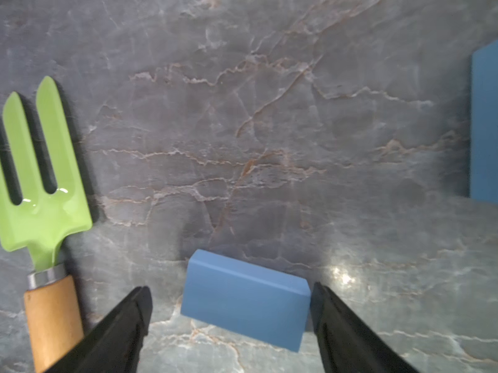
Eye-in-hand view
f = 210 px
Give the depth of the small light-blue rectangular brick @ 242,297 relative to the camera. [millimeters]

101 mm

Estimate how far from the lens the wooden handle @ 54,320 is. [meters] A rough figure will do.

0.11 m

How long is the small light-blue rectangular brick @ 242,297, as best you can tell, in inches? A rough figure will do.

2 in

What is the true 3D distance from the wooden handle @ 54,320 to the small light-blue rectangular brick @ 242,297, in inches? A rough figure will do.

4 in

